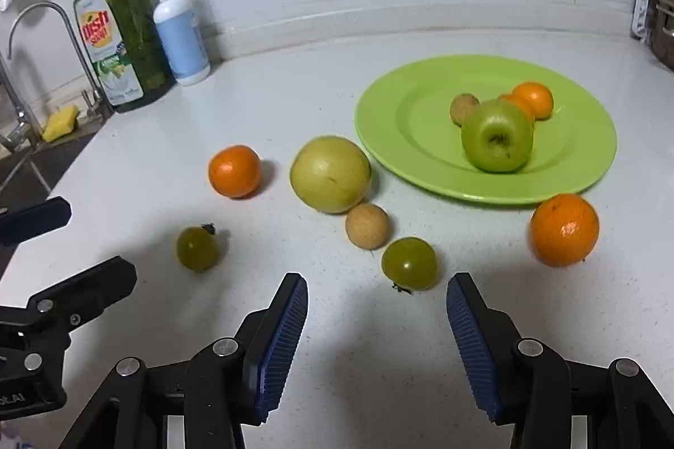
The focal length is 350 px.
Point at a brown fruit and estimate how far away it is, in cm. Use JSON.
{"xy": [367, 227], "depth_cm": 19.1}
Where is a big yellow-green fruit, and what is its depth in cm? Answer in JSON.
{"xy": [331, 182], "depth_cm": 20.1}
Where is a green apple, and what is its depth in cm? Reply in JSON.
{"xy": [497, 137], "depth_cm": 20.9}
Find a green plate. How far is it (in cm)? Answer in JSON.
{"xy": [417, 121], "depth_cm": 28.9}
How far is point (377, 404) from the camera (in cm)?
13.7
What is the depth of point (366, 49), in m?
0.444
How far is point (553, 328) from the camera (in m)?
0.152
